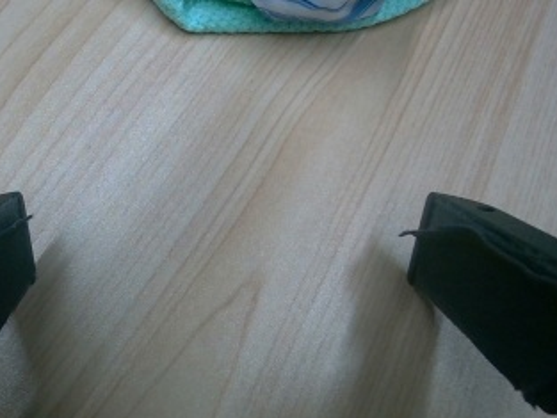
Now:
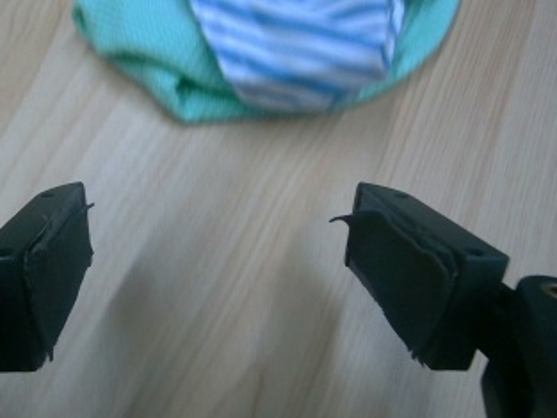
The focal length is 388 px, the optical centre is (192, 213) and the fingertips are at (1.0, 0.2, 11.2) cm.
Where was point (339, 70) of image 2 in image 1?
out of view
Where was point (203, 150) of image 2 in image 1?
[205, 62]
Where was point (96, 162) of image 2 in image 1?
[86, 67]
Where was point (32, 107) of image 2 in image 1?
[22, 7]
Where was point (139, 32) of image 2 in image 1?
out of view
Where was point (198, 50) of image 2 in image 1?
out of view
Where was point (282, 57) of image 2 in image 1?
out of view
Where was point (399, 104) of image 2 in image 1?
[421, 29]
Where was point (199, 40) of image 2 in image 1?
out of view
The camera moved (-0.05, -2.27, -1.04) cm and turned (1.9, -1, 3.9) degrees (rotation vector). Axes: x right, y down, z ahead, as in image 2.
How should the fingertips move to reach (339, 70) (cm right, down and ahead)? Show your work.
Match in image 1: out of view, so can't triangulate
Estimated depth ≈ 11.8 cm
Right of the camera = (x − centre x) × depth / focal length = (339 − 192) × 11.8 / 388 = 4.5 cm
Down from the camera = (y − centre y) × depth / focal length = (70 − 213) × 11.8 / 388 = -4.3 cm
Offset = (right, down, depth) − fingertips = (4.5, -4.3, 11.8) − (1.0, 0.2, 11.2) = (3.5, -4.5, 0.6) cm
If I closed now, would that point be between the fingertips? no
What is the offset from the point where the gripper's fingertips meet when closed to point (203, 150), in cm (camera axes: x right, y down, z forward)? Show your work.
Match in image 1: (205, 62)
Lens distortion: small
Corrected for the turn = (205, 62) rotated by (-1.9, 1, -3.9) degrees = (202, 76)
Disparity in y = 76 − 150 = -74 px
Pixels from centre = 76 − 213 = -137 px
Depth = (focal length × move down − pixels from centre × move ahead) / disparity = (388 × (-2.27) − (-137) × (-1.04)) / (-74) = (-880.76 − 142.48) / (-74) = -1023.24 / (-74) = 13.8 cm
Right of the camera = (x − centre x) × depth / focal length = (203 − 192) × 13.8 / 388 = 0.4 cm
Down from the camera = (y − centre y) × depth / focal length = (150 − 213) × 13.8 / 388 = -2.2 cm
Offset = (right, down, depth) − fingertips = (0.4, -2.2, 13.8) − (1.0, 0.2, 11.2) = (-0.6, -2.4, 2.6) cm
If I closed now, would that point be between the fingertips? no
